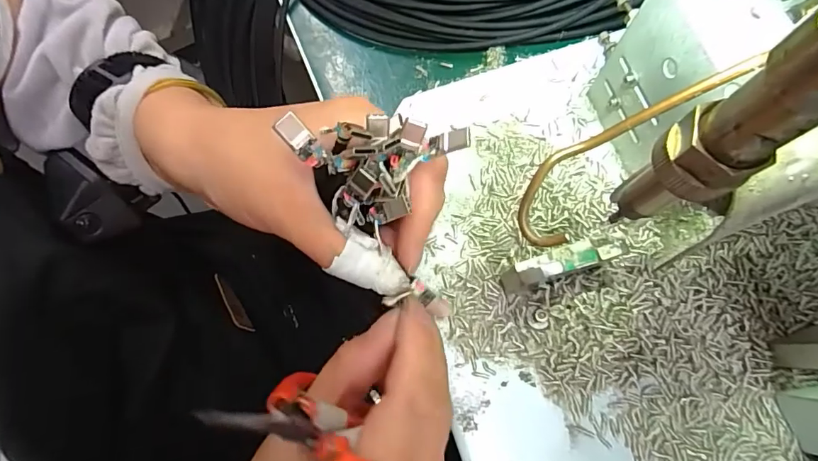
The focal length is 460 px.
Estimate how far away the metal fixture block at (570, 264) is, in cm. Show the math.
Edge pixels: (501, 285), (624, 240)
True span ≈ 6.0 cm
Apparent span = √((624 − 501)² + (285 − 240)²) = 131 px
Depth = focal length × true span ÷ apparent span = 460 × 6.0 ÷ 131 = 21.1 cm
